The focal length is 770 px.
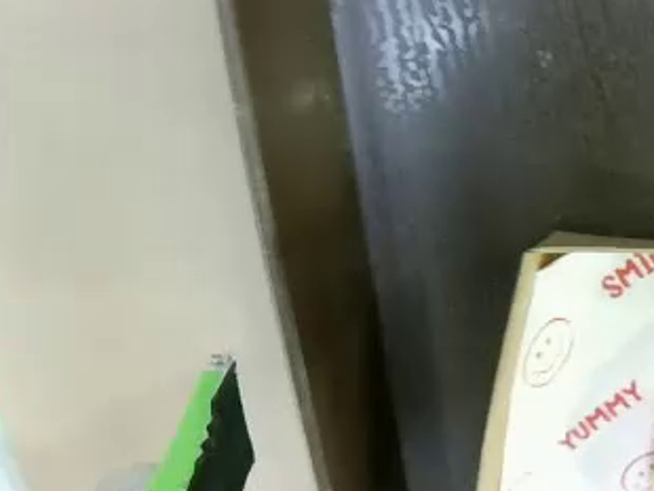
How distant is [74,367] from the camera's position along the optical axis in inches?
19.67

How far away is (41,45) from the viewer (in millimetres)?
417

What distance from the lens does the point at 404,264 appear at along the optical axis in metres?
0.417

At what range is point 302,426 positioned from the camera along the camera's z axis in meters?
0.472

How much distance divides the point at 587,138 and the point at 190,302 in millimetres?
249

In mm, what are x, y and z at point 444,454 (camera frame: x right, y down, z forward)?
(70, 130, 461)

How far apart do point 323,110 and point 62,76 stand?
0.159m

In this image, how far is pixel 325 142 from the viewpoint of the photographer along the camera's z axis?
39.8 centimetres

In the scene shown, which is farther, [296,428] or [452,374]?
[296,428]

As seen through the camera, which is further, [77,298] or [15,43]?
[77,298]

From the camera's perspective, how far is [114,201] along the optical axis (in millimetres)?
445

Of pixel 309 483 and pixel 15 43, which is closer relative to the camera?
pixel 15 43

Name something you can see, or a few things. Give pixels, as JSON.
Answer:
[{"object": "cardboard box", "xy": [583, 359]}]

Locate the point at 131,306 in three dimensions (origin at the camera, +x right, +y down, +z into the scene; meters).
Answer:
(-0.123, 0.039, 0.470)

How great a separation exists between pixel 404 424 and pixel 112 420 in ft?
0.663

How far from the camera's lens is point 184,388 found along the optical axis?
1.593ft

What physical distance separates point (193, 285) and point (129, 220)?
54 mm

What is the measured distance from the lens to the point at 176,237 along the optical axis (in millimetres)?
445
